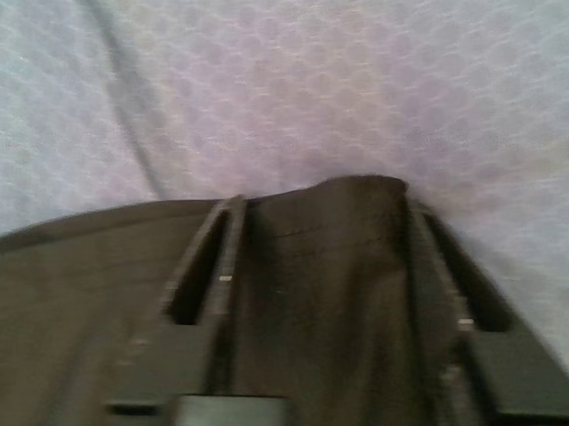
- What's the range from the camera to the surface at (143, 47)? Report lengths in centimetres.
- approximately 12.8 centimeters
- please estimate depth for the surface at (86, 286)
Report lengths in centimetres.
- approximately 11.2 centimeters
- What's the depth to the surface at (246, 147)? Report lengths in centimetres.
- approximately 12.5 centimeters
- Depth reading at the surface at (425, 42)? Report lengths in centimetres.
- approximately 10.5 centimeters
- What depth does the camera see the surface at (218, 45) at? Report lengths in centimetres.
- approximately 12.2 centimeters
